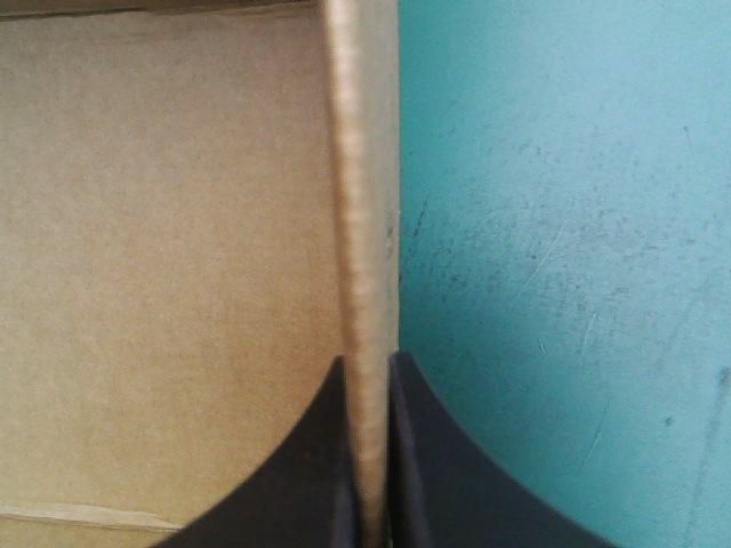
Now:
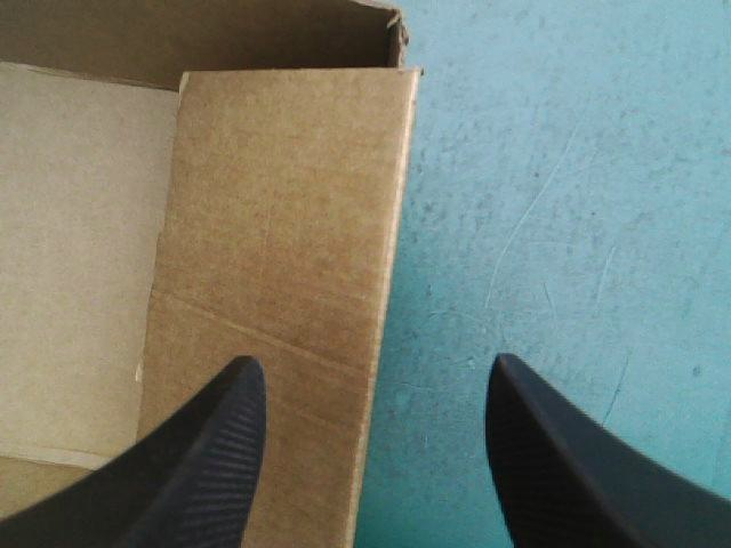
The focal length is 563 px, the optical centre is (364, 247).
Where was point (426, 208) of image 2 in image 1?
[453, 278]
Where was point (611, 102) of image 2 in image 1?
[593, 205]
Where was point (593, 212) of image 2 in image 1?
[579, 285]
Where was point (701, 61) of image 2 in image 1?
[668, 173]
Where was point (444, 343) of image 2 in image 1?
[462, 377]
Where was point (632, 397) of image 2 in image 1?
[613, 436]
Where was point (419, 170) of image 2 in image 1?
[449, 253]
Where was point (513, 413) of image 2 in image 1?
on the gripper
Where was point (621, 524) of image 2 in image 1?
on the gripper
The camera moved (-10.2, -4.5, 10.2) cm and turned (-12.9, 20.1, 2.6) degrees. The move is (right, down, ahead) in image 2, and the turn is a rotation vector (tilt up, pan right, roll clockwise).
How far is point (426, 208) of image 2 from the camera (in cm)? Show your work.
Match in image 1: (453, 278)
Lens distortion: small
Without the rotation = (453, 278) rotated by (12.9, -20.1, -2.6) degrees = (251, 149)
Disparity in x = 251 - 426 = -175 px
Pixels from centre = 251 - 364 = -113 px
Depth = (focal length · move right - pixels from centre · move ahead) / disparity = (563 · (-10.2) - (-113) · 10.2) / (-175) = (-5742.6 - (-1152.6)) / (-175) = -4590 / (-175) = 26.2 cm
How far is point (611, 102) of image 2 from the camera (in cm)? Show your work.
Match in image 1: (593, 205)
Lens distortion: small
Without the rotation = (593, 205) rotated by (12.9, -20.1, -2.6) degrees = (383, 74)
Disparity in x = 383 - 611 = -228 px
Pixels from centre = 383 - 364 = 19 px
Depth = (focal length · move right - pixels from centre · move ahead) / disparity = (563 · (-10.2) - 19 · 10.2) / (-228) = (-5742.6 - 193.8) / (-228) = -5936.4 / (-228) = 26.0 cm
